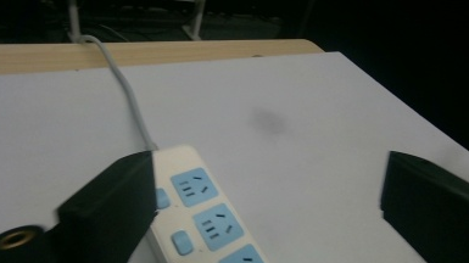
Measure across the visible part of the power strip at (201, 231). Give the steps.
True size ≈ 7.2 cm
Edges: (159, 259), (234, 211)
Size in pixels = sqrt((234 - 159)^2 + (259 - 211)^2) = 89 px
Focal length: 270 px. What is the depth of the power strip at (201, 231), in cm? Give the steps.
Depth = focal length * true size / size in pixels = 270 * 7.2 / 89 = 21.8 cm
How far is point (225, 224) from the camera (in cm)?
22.2
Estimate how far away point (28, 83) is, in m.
0.291
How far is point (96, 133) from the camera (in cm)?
27.7
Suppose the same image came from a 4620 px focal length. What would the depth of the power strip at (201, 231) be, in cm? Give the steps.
Depth = focal length * true size / size in pixels = 4620 * 7.2 / 89 = 373.8 cm
